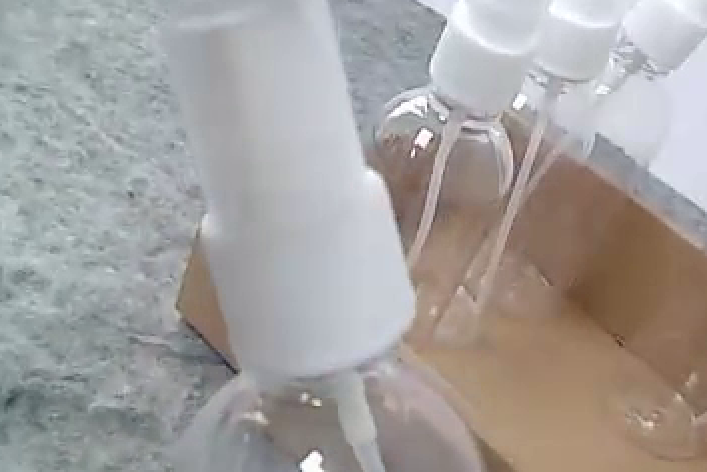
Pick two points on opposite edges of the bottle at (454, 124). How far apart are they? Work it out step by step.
True span ≈ 3.4 cm
Endpoints: (387, 108), (507, 138)
Span in pixels = √((507 - 387)² + (138 - 108)²) = 124 px
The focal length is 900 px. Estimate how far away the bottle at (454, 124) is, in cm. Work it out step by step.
Distance from the camera = focal length × true span / span in pixels = 900 × 3.4 / 124 = 24.7 cm
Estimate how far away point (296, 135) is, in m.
0.103
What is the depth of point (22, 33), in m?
0.370
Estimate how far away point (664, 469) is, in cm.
31.3
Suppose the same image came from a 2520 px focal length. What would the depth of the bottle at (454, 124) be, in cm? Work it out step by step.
Distance from the camera = focal length × true span / span in pixels = 2520 × 3.4 / 124 = 69.1 cm
